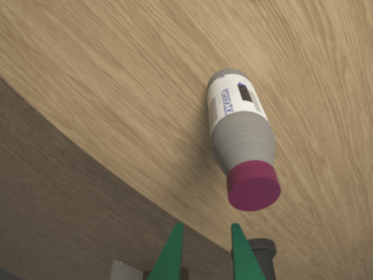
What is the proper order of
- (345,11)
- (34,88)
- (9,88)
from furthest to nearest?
(9,88) → (34,88) → (345,11)

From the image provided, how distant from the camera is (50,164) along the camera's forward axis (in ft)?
4.121

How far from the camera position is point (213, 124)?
16.8 centimetres

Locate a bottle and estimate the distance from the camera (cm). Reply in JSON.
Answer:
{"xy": [242, 141], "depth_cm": 13.9}

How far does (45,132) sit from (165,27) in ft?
3.823

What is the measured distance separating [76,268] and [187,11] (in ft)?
9.374

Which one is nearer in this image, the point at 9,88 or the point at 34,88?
the point at 34,88

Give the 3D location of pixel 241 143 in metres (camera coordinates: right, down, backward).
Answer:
(0.032, 0.002, -0.139)

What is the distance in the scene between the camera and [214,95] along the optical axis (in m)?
0.194

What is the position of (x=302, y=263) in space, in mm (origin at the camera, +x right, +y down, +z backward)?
(284, 304, -497)

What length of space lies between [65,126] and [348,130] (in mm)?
343

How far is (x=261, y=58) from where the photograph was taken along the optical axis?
211 millimetres

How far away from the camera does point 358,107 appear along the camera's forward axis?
0.766 ft

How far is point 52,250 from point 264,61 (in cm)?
257.5

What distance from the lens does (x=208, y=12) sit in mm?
188

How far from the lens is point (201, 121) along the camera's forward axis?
0.843ft

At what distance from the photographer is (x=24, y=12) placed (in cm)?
18.1

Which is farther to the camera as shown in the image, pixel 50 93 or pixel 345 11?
pixel 50 93
